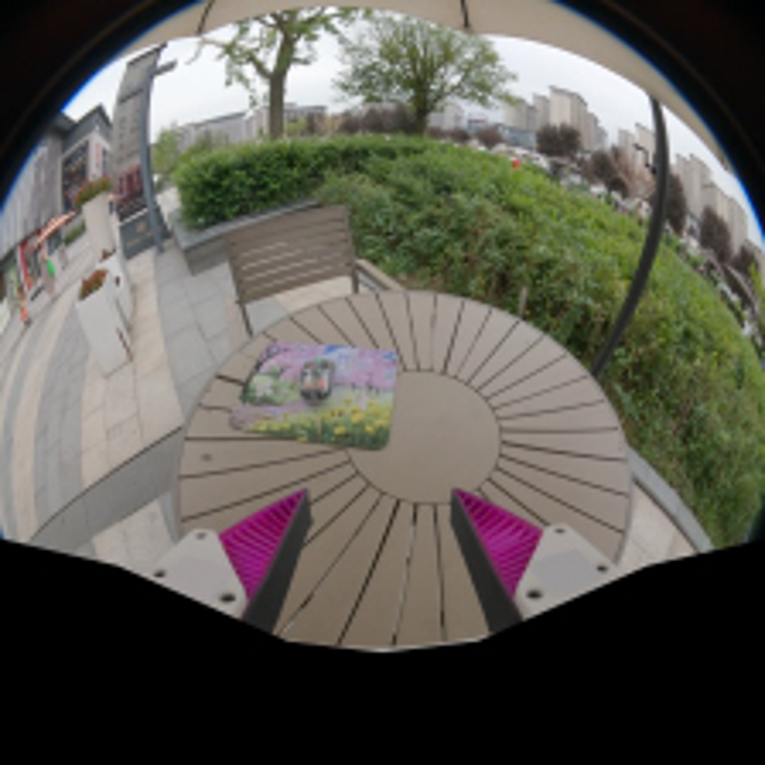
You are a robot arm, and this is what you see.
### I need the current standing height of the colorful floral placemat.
3.4 cm.

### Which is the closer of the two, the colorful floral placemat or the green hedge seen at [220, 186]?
The colorful floral placemat.

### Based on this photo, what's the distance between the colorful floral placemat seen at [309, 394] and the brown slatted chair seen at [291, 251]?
78.2 cm.

